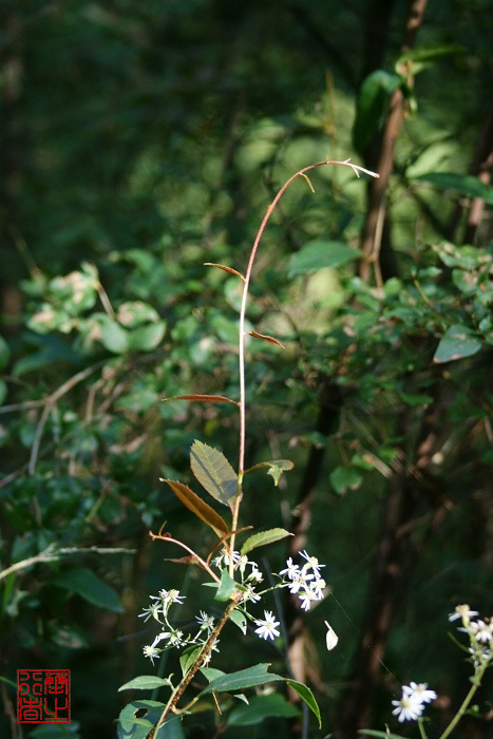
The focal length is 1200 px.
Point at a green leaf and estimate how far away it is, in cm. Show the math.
Position in the image: (242, 679)
Endpoints: (201, 693), (279, 675)
Size in pixels = √((279 − 201)² + (693 − 675)²) = 80 px
Real size ≈ 5.7 cm
Depth = focal length × real size ÷ size in pixels = 1200 × 5.7 ÷ 80 = 85.5 cm
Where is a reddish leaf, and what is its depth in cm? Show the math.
Position in the image: (204, 398)
Endpoints: (162, 398), (236, 400)
Size in pixels = √((236 − 162)² + (400 − 398)²) = 74 px
Real size ≈ 5.3 cm
Depth = focal length × real size ÷ size in pixels = 1200 × 5.3 ÷ 74 = 85.9 cm
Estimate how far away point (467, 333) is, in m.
1.027
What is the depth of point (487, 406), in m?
1.200
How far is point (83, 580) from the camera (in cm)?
114.6
